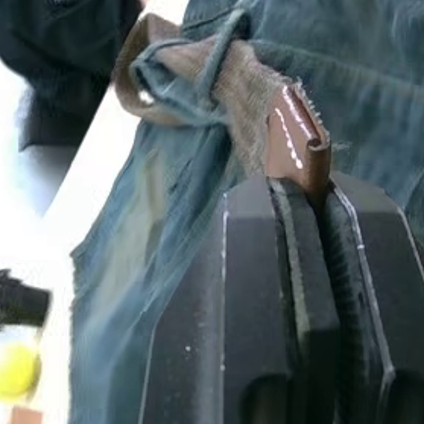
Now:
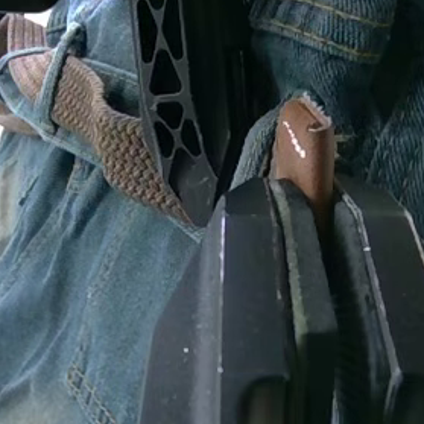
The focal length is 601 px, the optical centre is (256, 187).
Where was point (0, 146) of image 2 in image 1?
[138, 139]
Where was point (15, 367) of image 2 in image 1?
hidden
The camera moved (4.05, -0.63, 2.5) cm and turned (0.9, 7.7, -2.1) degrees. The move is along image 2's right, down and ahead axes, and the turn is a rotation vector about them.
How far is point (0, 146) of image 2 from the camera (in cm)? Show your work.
Same point in image 1: (138, 139)
Lens distortion: small
Corrected for the turn = (138, 139) rotated by (-0.9, -7.7, 2.1) degrees = (53, 141)
Shift in x = 53 - 0 = 53 px
Pixels from centre = 53 - 256 = -203 px
Depth = (focal length * move right - pixels from centre * move ahead) / shift = (601 * 4.05 - (-203) * 2.5) / 53 = (2434.05 - (-507.5)) / 53 = 2941.55 / 53 = 55.5 cm
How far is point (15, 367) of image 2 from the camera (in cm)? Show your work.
Same point in image 1: hidden, so can't triangulate
Depth by eye ≈ 30.9 cm
